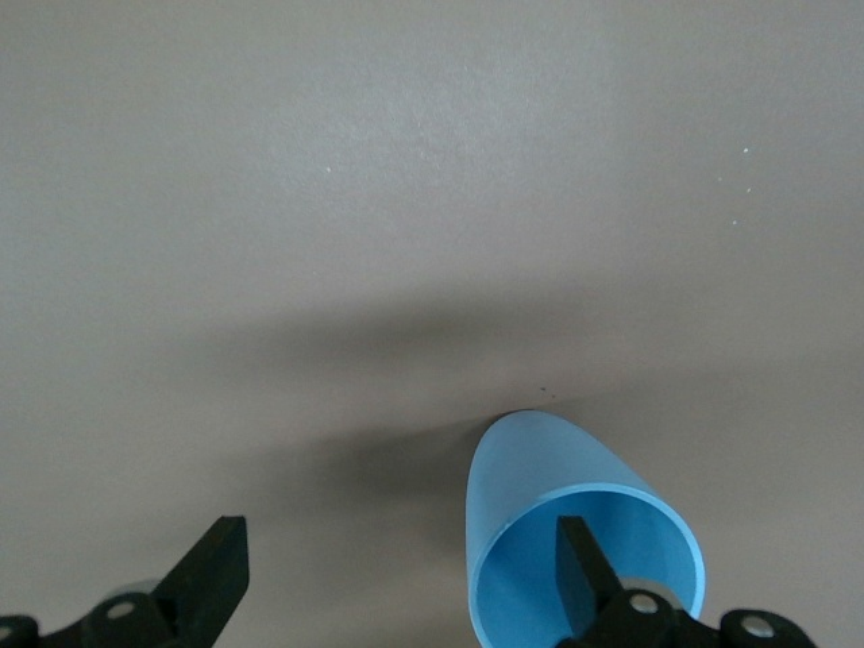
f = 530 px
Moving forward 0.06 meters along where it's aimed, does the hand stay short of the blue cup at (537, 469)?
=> No
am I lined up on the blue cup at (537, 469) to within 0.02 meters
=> No
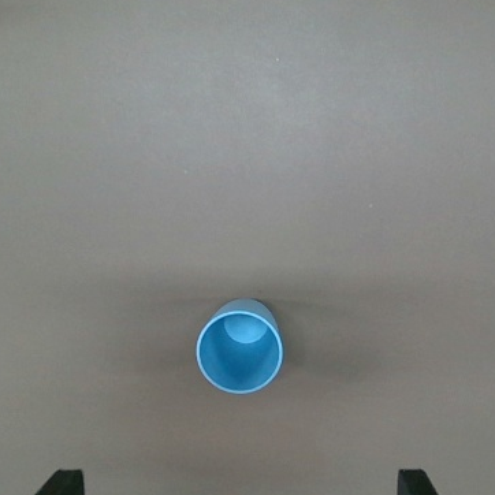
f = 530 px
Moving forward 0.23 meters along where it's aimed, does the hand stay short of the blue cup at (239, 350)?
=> Yes
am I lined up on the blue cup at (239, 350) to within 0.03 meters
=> No
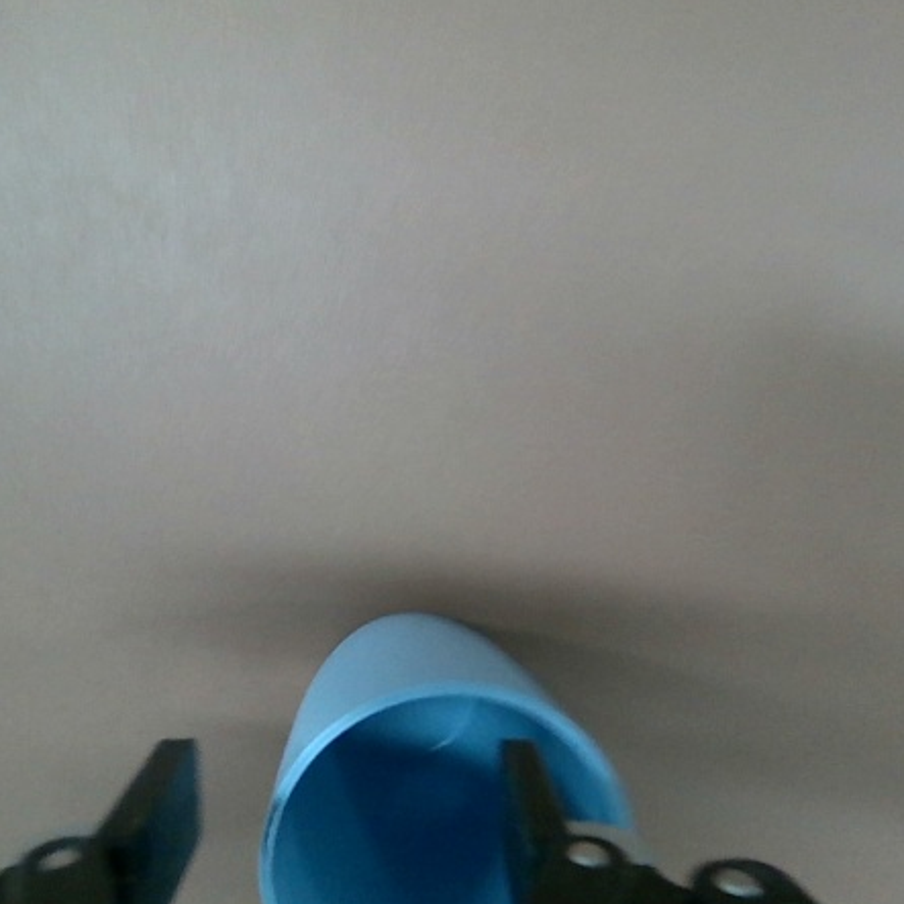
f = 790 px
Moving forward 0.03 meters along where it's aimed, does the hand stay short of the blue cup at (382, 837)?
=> Yes
